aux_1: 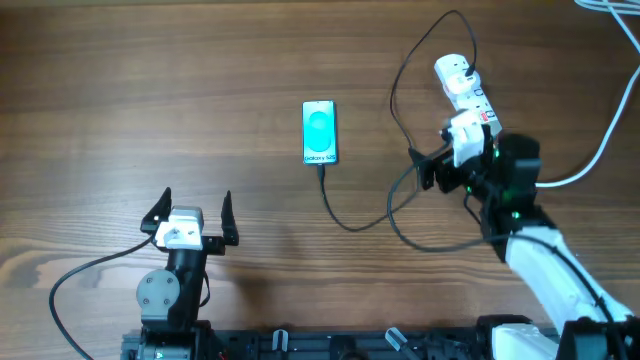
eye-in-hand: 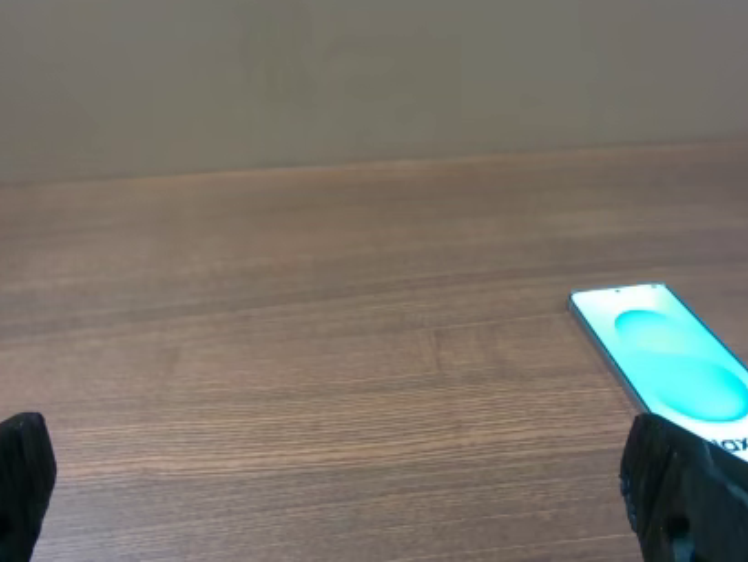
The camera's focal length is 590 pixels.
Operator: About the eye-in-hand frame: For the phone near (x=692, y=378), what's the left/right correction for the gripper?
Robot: Right: 19.1 centimeters.
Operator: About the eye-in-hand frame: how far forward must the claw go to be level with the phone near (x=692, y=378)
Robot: About 18.5 centimeters.
